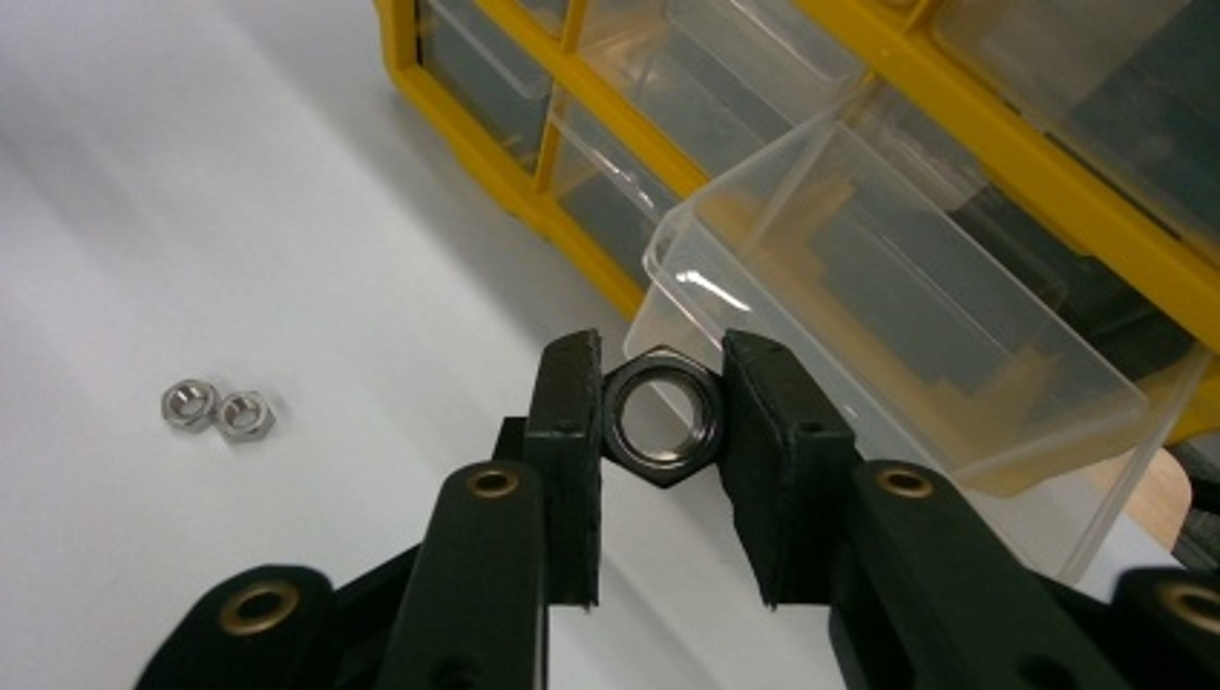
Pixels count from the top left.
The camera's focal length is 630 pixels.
The span of the small silvery hex nut at (x=188, y=401) from edge to edge is 2.2 cm.
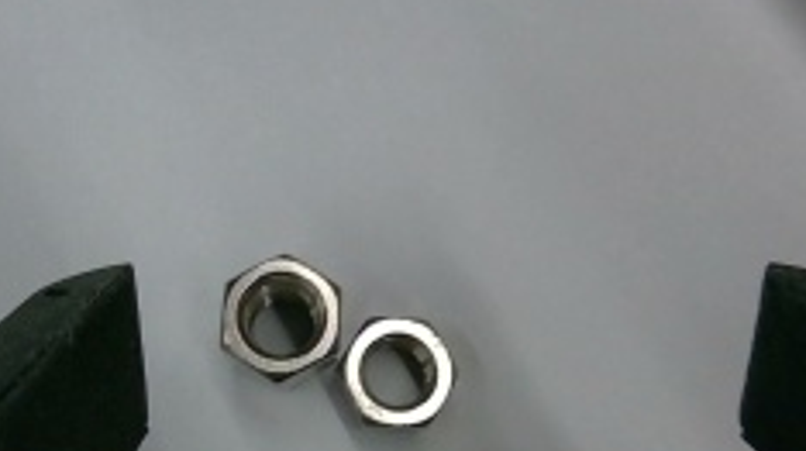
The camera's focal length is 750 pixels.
The span of the small steel hex nut at (x=284, y=287) from edge to edge is 2.3 cm.
